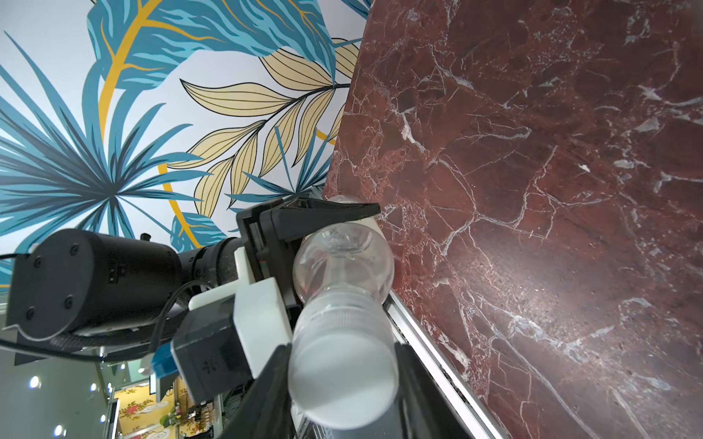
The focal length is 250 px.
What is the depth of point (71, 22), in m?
0.374
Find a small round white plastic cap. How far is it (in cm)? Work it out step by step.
Location: (342, 386)
Endpoints: (294, 362), (394, 397)
Apparent size = √((394 - 294)² + (397 - 362)²) = 106 px
Physical size ≈ 3.4 cm
Depth = focal length × physical size / apparent size = 250 × 3.4 / 106 = 8.0 cm
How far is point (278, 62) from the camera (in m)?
0.539
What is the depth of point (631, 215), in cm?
22.2
